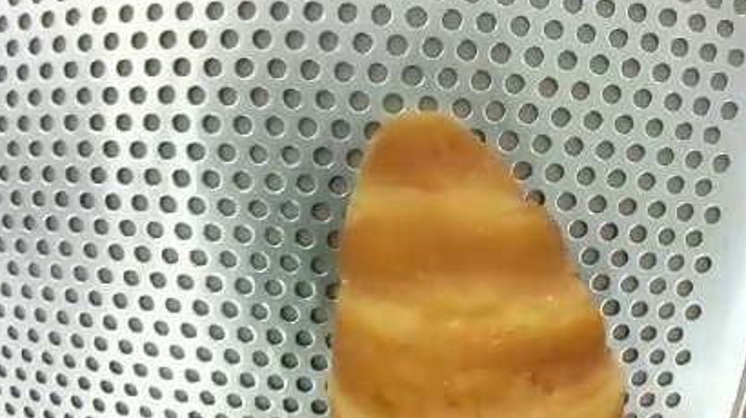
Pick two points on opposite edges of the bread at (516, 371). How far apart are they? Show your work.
True span ~ 6.3 cm
Edges: (332, 371), (617, 371)
Span in the image = 617 - 332 = 285 px
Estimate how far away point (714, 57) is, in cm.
15.2
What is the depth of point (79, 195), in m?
0.157
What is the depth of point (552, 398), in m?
0.129
